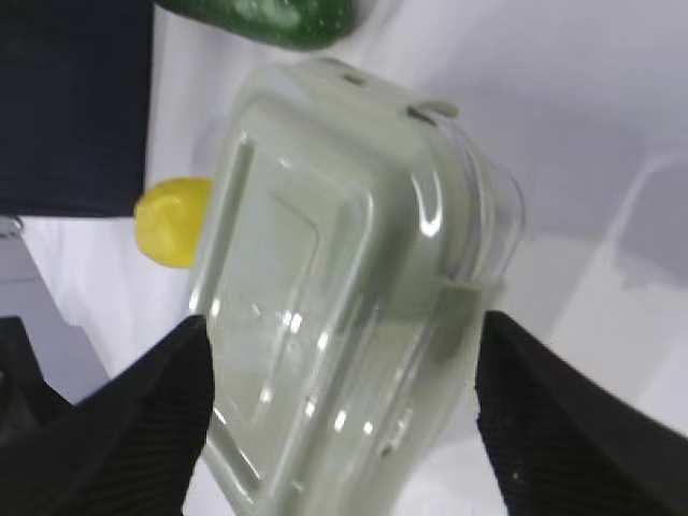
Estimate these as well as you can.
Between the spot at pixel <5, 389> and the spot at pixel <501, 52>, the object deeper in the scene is the spot at pixel <5, 389>.
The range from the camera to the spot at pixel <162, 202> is 25.1 cm.
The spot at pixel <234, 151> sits 16.6 cm from the camera.
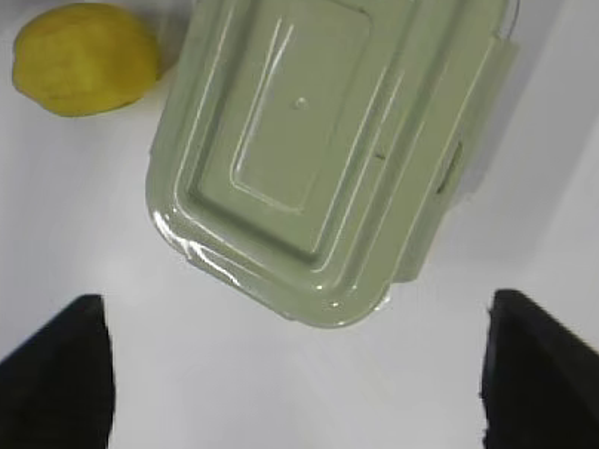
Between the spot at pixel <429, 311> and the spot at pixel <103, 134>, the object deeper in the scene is the spot at pixel <103, 134>.
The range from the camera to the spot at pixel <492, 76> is 22.2 cm.
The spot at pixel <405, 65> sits 22.1 cm from the camera.
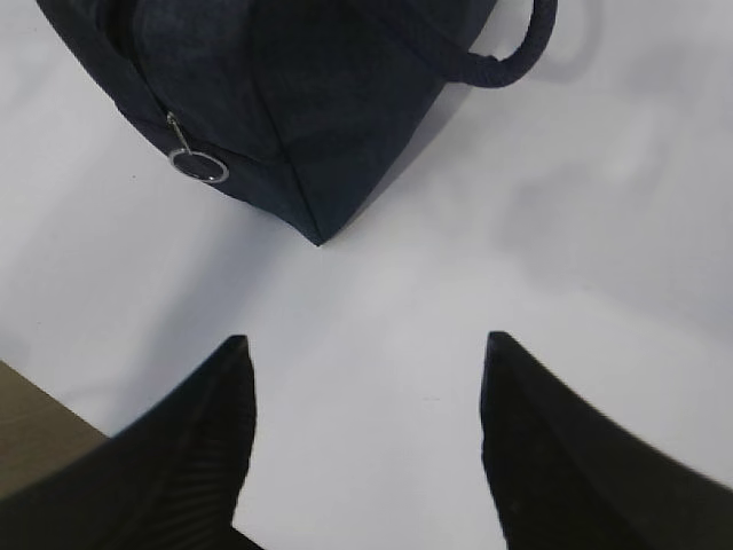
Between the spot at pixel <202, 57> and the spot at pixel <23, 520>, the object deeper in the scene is the spot at pixel <202, 57>.
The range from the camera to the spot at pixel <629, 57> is 32.7 cm.
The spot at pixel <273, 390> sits 31.4 cm from the camera.
